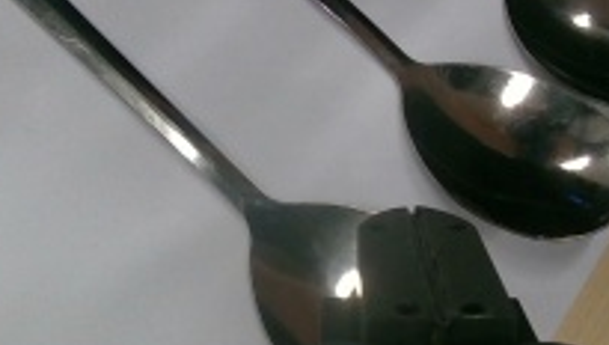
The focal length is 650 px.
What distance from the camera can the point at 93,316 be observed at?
11.4 centimetres

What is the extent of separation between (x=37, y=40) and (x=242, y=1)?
4.1 cm

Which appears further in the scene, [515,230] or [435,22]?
[435,22]

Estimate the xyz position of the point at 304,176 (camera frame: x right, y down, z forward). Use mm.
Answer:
(0, 1, 132)

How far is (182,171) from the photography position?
0.415 feet

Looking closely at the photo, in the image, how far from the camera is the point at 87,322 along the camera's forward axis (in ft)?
0.373

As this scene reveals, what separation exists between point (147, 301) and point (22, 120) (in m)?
0.040

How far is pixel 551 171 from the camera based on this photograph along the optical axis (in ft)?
0.425

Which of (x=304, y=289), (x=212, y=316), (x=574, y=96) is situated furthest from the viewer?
(x=574, y=96)

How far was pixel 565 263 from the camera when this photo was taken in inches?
5.51

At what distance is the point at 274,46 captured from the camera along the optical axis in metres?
0.140

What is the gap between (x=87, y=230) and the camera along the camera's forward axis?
119mm

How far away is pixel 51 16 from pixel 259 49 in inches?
1.59

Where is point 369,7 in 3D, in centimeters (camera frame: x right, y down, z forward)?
(1.5, -3.7, 14.8)

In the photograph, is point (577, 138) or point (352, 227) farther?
point (577, 138)

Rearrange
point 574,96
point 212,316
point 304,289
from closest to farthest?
point 304,289 < point 212,316 < point 574,96

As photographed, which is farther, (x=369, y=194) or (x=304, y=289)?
(x=369, y=194)

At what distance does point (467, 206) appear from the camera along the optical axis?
13.1 centimetres

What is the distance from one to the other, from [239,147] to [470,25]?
6.5 cm

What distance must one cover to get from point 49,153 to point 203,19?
4.1cm

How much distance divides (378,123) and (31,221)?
0.071m

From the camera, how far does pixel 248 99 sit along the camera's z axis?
13.4cm

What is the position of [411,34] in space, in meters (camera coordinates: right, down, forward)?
(0.025, -0.031, 0.149)
